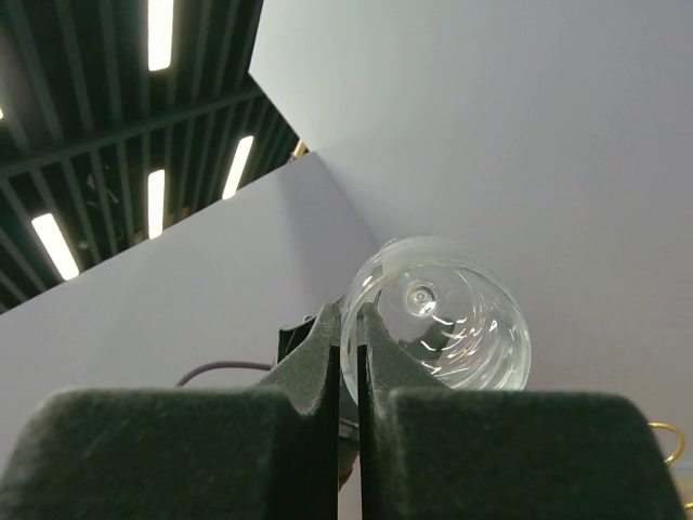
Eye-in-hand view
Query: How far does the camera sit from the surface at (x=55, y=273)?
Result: Roughly 3050 millimetres.
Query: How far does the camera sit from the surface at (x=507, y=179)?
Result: Roughly 697 millimetres.
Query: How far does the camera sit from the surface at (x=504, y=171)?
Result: Roughly 695 millimetres.
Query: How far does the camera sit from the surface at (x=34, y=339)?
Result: Roughly 775 millimetres.
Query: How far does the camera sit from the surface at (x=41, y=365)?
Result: Roughly 771 millimetres.
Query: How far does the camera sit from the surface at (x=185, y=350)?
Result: Roughly 862 millimetres.
